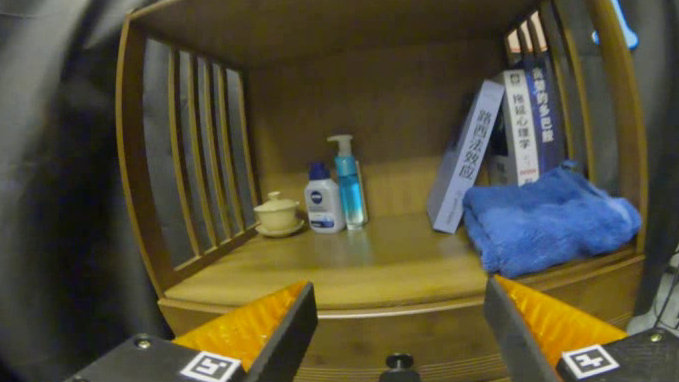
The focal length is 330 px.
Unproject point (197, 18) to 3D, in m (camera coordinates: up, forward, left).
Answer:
(0.242, 0.339, 0.197)

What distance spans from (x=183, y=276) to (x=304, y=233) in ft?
0.812

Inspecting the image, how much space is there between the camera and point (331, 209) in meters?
0.551

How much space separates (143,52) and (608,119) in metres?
0.929

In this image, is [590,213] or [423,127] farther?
[423,127]

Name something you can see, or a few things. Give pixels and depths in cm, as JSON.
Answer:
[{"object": "drawer", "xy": [395, 339], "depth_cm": 27.9}, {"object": "countertop", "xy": [345, 274], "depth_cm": 37.0}]

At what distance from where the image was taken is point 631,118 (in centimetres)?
21.7

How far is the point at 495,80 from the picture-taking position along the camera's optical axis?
415 millimetres

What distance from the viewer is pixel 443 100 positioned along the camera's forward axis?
22.82 inches

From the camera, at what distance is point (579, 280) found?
239 millimetres

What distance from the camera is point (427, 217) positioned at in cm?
55.7

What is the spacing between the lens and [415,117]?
594mm

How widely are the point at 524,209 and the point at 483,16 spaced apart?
0.365 metres

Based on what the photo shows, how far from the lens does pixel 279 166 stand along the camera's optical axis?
65.3 centimetres

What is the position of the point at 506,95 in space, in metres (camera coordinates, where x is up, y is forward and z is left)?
(0.154, 0.400, -0.232)

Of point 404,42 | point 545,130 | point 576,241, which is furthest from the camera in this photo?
point 404,42

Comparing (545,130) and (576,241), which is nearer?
(576,241)

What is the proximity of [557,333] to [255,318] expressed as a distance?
107 millimetres
